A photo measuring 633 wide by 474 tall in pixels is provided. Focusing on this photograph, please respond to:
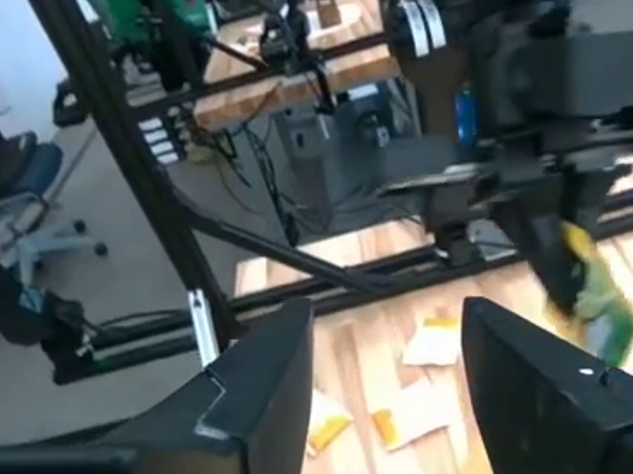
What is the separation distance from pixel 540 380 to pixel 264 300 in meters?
0.808

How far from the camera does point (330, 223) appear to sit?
2.132m

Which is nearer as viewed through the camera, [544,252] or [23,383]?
[544,252]

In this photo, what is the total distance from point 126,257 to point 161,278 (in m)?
0.347

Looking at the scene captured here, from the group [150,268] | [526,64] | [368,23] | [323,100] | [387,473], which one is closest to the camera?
[526,64]

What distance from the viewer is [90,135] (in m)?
4.303

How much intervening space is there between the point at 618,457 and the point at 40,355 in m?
2.661

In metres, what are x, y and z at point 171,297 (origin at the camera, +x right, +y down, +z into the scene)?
(-0.610, 0.254, 2.415)

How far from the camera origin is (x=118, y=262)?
108.97 inches

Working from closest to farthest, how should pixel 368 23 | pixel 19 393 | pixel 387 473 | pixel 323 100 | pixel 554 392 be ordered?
pixel 554 392 → pixel 387 473 → pixel 323 100 → pixel 368 23 → pixel 19 393

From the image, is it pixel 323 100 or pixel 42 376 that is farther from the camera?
pixel 42 376

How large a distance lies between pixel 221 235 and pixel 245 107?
1.040 meters

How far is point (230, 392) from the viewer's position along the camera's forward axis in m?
0.069

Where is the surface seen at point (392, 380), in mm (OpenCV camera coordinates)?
(96, 179, 703)

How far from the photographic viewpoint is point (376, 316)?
0.802 meters

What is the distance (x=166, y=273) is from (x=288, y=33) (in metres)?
1.341

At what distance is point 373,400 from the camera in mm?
685

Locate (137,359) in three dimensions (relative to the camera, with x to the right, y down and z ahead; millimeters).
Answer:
(-271, 186, 869)

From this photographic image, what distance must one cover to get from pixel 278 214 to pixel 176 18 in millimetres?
689

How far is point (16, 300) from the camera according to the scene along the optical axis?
78.6 centimetres

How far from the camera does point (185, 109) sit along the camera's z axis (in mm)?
1793

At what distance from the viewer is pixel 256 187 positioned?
1.908 metres

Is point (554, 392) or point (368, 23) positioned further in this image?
point (368, 23)
